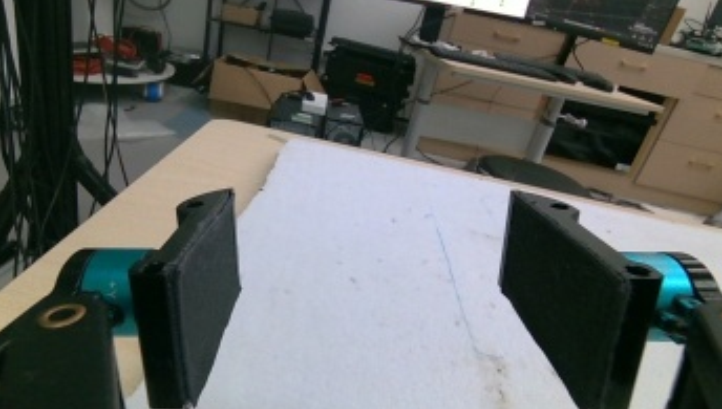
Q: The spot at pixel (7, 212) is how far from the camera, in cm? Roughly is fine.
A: 92
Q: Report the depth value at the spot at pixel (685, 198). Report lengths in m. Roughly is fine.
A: 2.85
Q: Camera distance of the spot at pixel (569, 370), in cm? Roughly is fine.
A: 8
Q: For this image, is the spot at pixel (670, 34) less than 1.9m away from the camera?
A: No
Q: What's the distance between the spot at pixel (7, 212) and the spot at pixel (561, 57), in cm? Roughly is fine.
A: 246
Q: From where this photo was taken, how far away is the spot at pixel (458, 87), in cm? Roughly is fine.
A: 262
